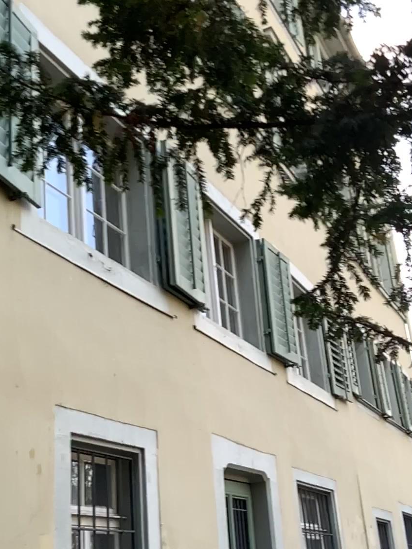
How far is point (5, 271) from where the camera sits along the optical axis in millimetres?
4118

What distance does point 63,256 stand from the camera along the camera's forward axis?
4.67m

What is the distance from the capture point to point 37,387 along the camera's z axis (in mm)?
4136

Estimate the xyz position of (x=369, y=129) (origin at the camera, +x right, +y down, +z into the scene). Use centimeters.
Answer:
(17, -15, 82)

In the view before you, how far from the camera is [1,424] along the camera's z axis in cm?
379

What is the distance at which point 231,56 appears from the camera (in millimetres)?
2014

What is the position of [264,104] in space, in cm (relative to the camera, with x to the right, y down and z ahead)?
(13, -38, 174)

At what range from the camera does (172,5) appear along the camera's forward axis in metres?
2.11

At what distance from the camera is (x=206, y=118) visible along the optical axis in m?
1.84

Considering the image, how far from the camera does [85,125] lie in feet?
6.12

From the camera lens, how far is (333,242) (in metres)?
1.96

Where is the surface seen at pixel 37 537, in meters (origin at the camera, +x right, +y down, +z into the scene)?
(-0.84, 1.32, 3.84)
